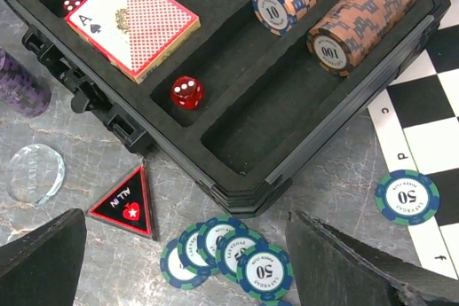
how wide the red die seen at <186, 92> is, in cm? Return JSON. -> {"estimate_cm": 2.3}
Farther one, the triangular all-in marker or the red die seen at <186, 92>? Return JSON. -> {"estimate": "triangular all-in marker"}
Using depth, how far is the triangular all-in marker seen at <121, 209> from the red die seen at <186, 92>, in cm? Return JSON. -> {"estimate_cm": 11.1}
